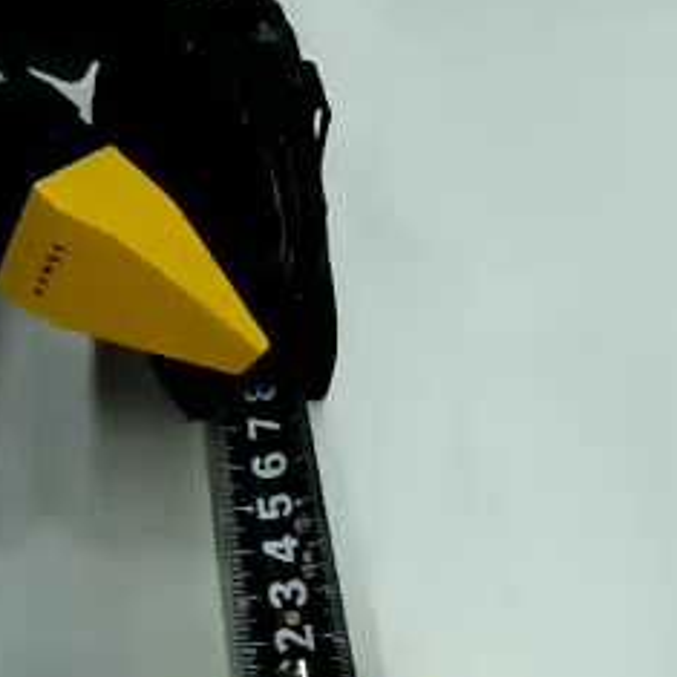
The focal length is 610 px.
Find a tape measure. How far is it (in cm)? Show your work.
Pixel: (286, 626)
Edges: (223, 574), (333, 554)
Span in the image = sqrt((333 - 223)^2 + (574 - 554)^2) = 112 px
True span: about 2.3 cm
Distance = focal length * true span / span in the image = 610 * 2.3 / 112 = 12.5 cm
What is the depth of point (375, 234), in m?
0.189
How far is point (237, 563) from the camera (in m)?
0.121
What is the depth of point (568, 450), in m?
0.146
